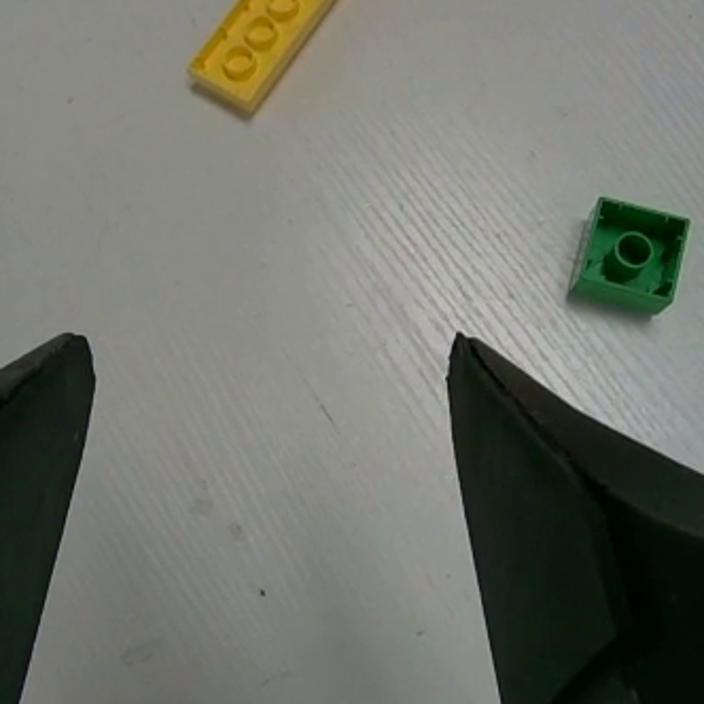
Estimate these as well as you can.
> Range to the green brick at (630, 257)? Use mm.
It's about 298 millimeters away.
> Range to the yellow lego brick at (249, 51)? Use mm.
It's about 340 millimeters away.
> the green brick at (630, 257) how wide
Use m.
My estimate is 0.033 meters.
